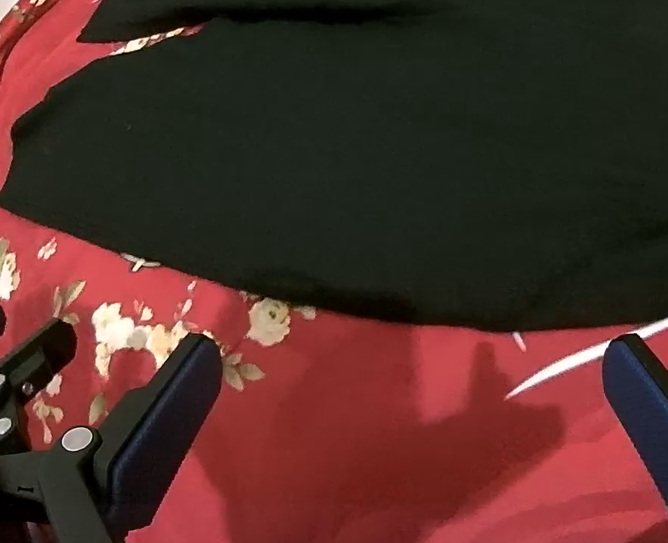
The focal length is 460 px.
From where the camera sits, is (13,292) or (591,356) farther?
(13,292)

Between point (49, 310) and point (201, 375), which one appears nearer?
point (201, 375)

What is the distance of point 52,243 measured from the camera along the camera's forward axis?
1.074 ft

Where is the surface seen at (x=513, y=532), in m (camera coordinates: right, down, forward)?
(0.076, 0.124, 0.177)

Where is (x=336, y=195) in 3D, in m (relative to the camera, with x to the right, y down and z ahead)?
(0.001, -0.040, 0.246)

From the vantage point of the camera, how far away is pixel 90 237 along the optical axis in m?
0.31

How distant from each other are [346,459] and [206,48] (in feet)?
0.99

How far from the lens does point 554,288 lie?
0.19m

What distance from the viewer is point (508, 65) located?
0.23 metres

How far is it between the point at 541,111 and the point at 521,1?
0.10 meters

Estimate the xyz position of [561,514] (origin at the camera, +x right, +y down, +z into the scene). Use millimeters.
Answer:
(97, 115, 172)

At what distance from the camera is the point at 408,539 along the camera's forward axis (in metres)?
0.19

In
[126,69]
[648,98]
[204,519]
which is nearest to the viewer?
[648,98]

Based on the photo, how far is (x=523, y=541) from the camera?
0.17m

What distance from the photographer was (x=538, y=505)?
177 mm

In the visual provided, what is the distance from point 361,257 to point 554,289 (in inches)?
3.77

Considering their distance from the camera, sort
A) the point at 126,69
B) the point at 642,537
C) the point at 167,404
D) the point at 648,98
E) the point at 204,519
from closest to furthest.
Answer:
1. the point at 167,404
2. the point at 642,537
3. the point at 648,98
4. the point at 204,519
5. the point at 126,69

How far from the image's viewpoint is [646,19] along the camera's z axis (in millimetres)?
221

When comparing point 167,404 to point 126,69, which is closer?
point 167,404

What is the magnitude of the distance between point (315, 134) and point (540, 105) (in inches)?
5.09

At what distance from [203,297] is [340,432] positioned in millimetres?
111

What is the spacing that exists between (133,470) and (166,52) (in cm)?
35.5

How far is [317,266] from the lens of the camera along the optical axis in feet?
0.79
